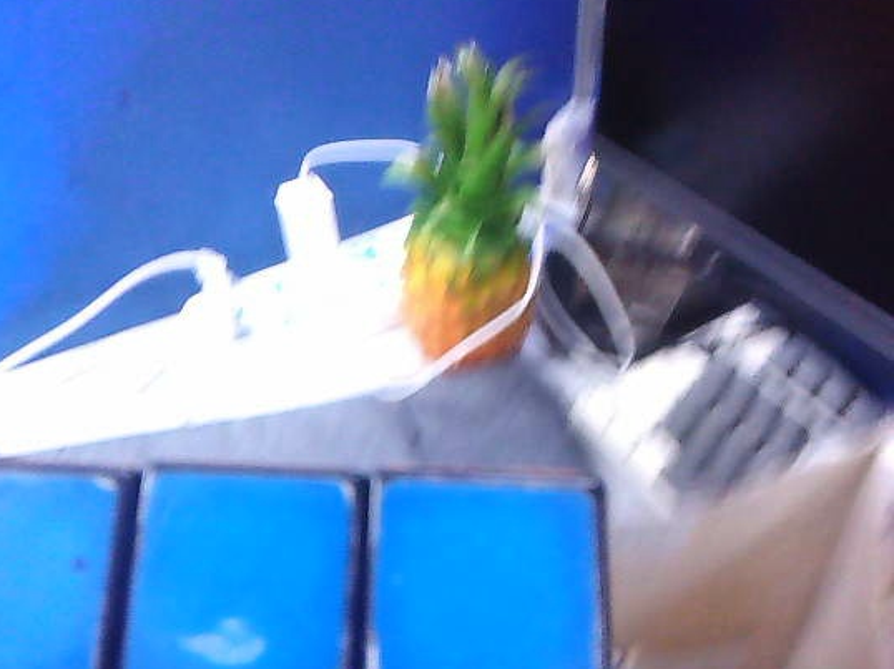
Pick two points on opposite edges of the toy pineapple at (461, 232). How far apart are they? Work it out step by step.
Real size ≈ 19.2 cm
Opposite edges: (450, 346), (479, 50)
Apparent size = sqrt((479 - 450)^2 + (346 - 50)^2) = 297 px
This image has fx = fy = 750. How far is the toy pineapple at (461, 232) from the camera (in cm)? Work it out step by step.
Distance = focal length * real size / apparent size = 750 * 19.2 / 297 = 48.5 cm
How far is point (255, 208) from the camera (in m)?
0.616
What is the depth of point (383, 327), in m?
0.610
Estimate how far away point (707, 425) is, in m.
0.469
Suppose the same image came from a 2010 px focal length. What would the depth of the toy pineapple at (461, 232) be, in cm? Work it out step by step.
Distance = focal length * real size / apparent size = 2010 * 19.2 / 297 = 129.9 cm
